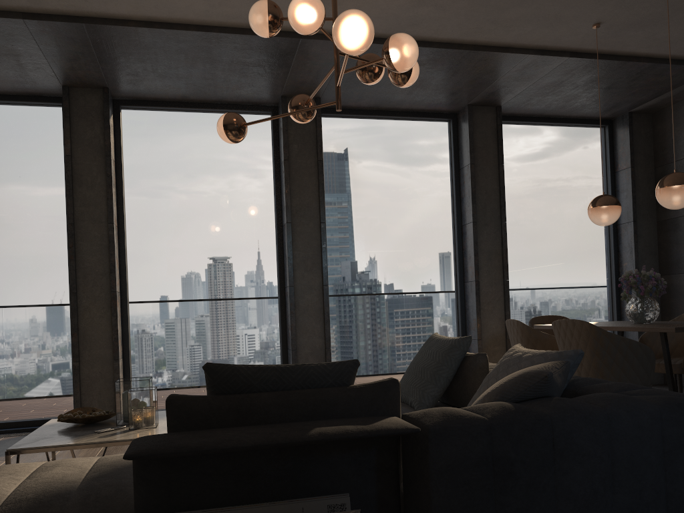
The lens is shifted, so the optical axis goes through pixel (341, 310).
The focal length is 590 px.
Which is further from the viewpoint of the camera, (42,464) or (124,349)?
(124,349)

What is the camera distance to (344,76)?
17.0 feet

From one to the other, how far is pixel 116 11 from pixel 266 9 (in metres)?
1.51

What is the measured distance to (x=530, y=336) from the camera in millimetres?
4094

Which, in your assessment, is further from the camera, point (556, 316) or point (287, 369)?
point (556, 316)

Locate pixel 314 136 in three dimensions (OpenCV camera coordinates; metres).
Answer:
(-0.26, -1.67, 5.67)

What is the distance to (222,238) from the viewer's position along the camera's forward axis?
5.72m

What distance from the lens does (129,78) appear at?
503 centimetres

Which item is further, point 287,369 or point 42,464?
point 42,464

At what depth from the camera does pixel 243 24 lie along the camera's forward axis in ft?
14.1

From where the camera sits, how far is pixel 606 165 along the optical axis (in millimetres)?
6734

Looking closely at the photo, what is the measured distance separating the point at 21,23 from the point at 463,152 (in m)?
4.06

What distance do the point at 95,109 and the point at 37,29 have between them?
3.61ft

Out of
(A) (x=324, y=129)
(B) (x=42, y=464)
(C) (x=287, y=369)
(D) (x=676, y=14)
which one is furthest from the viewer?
(A) (x=324, y=129)

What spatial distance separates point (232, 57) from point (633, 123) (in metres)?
4.47

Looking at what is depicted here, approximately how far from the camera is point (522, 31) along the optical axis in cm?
457

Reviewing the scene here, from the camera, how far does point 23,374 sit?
5291mm

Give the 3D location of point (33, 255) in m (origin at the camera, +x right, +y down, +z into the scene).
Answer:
(-2.78, -0.50, 5.33)

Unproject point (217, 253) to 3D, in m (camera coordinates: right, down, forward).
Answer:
(-1.20, -0.55, 5.70)

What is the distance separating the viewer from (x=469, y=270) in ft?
20.1

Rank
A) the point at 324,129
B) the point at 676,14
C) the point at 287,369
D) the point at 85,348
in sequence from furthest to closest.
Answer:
the point at 324,129
the point at 85,348
the point at 676,14
the point at 287,369

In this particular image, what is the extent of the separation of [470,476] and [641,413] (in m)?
0.65

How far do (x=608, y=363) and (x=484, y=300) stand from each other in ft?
8.61
